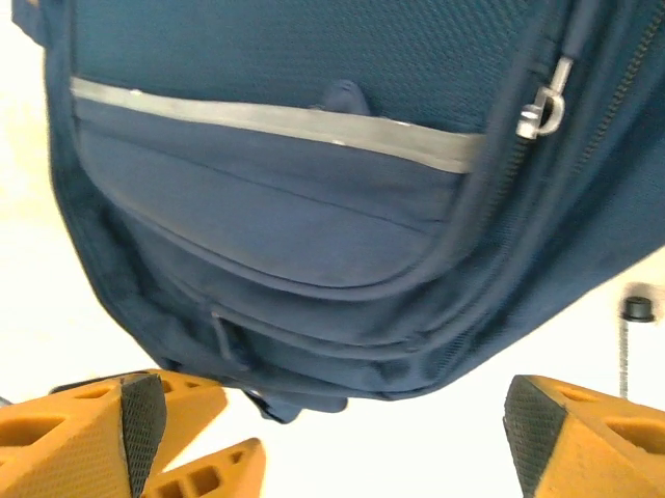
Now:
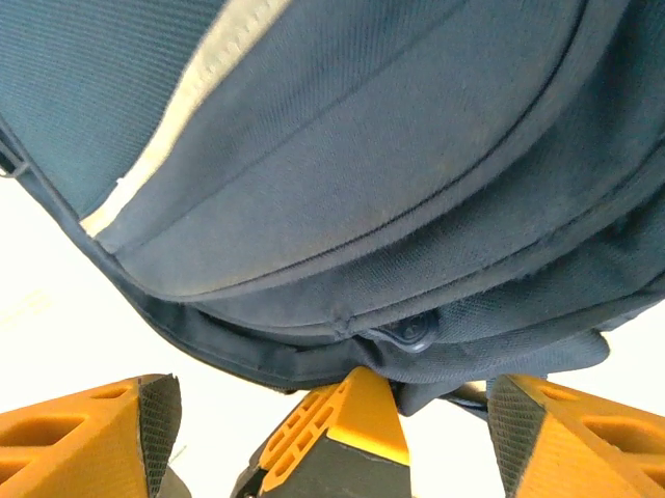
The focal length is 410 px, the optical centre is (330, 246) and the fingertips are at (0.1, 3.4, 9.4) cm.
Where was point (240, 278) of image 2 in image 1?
[169, 226]
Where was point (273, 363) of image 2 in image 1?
[119, 281]
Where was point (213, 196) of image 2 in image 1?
[192, 164]
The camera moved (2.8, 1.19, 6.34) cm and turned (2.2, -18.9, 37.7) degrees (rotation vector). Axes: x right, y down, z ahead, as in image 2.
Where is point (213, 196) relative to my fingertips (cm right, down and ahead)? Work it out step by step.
Same point in image 1: (192, 164)
Lens distortion: small
With the camera's turn undone = (192, 164) rotated by (-2.2, 18.9, -37.7) degrees = (309, 237)
Disparity in x = 309 - 213 = 96 px
Pixels from centre = 309 - 330 = -21 px
Depth = (focal length · move right - pixels from centre · move ahead) / disparity = (410 · 2.8 - (-21) · 6.34) / 96 = (1148 - (-133.14)) / 96 = 1281.14 / 96 = 13.3 cm
Right of the camera = (x - centre x) · depth / focal length = (213 - 330) · 13.3 / 410 = -3.8 cm
Down from the camera = (y - centre y) · depth / focal length = (196 - 246) · 13.3 / 410 = -1.6 cm
Offset = (right, down, depth) - fingertips = (-3.8, -1.6, 13.3) - (0.1, 3.4, 9.4) = (-3.9, -5.0, 3.9) cm
Between the fingers? no
